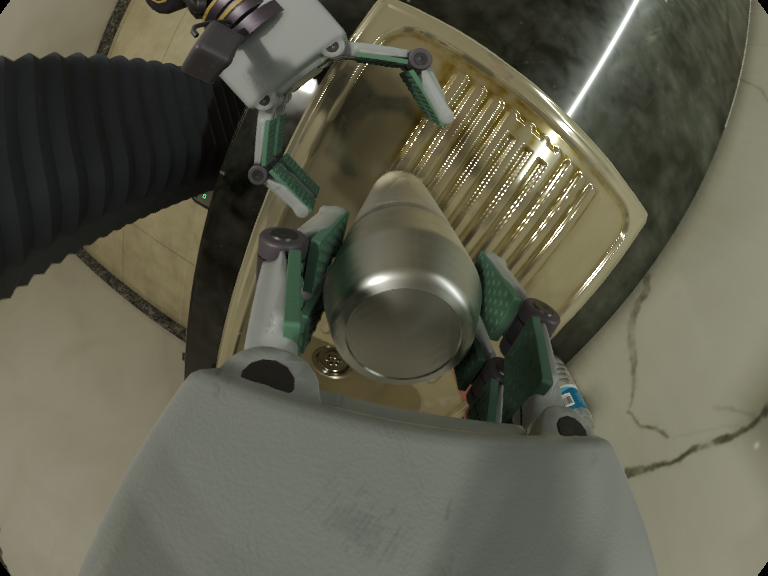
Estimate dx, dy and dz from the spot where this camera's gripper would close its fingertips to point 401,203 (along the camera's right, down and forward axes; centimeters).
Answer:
(0.1, -4.3, 0.9)

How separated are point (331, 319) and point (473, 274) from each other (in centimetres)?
5.4

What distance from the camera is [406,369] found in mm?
105

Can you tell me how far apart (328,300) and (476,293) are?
55 mm

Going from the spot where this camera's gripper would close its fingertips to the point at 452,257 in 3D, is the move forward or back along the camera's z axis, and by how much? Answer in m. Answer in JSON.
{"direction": "back", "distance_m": 0.032}

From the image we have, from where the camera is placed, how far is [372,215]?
129 millimetres

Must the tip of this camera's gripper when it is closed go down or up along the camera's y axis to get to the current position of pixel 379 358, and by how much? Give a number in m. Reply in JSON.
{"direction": "down", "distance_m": 0.025}

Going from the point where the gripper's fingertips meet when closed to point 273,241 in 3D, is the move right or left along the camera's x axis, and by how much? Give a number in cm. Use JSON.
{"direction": "left", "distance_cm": 4.0}

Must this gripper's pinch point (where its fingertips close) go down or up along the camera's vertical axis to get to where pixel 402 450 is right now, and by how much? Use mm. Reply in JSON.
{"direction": "down", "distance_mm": 20}

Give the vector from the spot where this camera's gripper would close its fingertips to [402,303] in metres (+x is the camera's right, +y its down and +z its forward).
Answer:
(-0.002, 0.004, -0.038)

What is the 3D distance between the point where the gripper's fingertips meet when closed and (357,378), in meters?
0.651

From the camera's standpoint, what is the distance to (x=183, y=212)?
1206 mm

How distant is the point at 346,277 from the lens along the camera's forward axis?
3.76 inches

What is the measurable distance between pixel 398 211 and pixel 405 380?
0.072 meters

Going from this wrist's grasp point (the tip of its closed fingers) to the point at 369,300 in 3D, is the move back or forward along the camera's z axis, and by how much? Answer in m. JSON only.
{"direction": "back", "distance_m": 0.038}

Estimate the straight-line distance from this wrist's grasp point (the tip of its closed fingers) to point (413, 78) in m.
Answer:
0.137

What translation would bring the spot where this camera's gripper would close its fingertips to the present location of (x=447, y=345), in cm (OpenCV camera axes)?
(1.5, 2.0, -3.0)

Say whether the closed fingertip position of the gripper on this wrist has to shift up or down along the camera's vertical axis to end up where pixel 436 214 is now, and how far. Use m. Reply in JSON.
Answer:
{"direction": "up", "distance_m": 0.038}

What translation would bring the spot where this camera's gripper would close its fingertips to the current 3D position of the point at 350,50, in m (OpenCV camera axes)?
(-0.029, -0.152, 0.007)

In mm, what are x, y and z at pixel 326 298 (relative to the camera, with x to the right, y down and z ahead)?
(-22, 4, 107)
